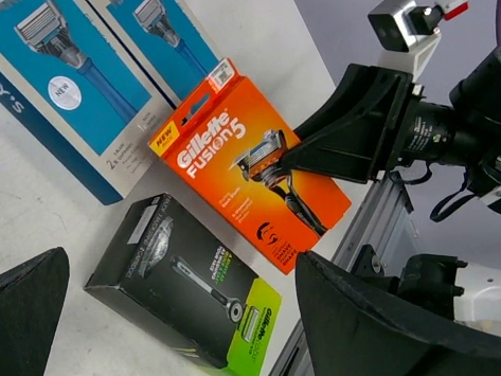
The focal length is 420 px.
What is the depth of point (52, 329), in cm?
13.4
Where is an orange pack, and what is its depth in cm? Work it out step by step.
Location: (226, 138)
Edge pixels: (216, 208), (291, 130)
Size in the image = sqrt((291 - 216)**2 + (208 - 130)**2) = 108 px
Real size ~ 9.7 cm
Depth = focal length * real size / size in the image = 420 * 9.7 / 108 = 37.7 cm
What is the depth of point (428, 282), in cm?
53.7
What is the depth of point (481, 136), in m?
0.37
